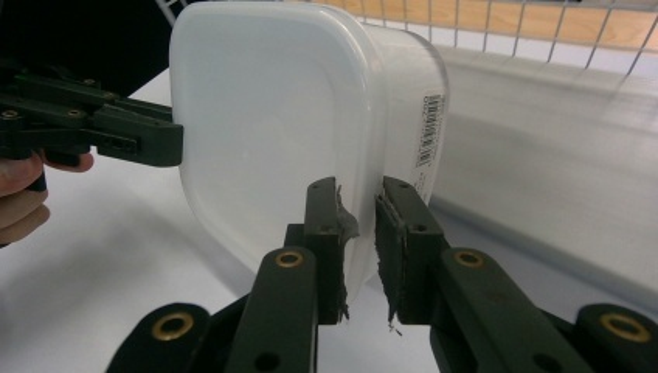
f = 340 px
the container at pixel (272, 117) compared to the spot at pixel (519, 255), nearer - the container at pixel (272, 117)
the spot at pixel (318, 70) compared to the spot at pixel (138, 268), nearer - the spot at pixel (318, 70)
the spot at pixel (412, 95) compared to the spot at pixel (450, 182), nearer - the spot at pixel (412, 95)
the spot at pixel (407, 314) depth from viewpoint - 79 millimetres
depth reading for the spot at pixel (312, 190) - 98 millimetres
3D distance between the container at pixel (272, 117) and the spot at pixel (412, 95) - 60 millimetres
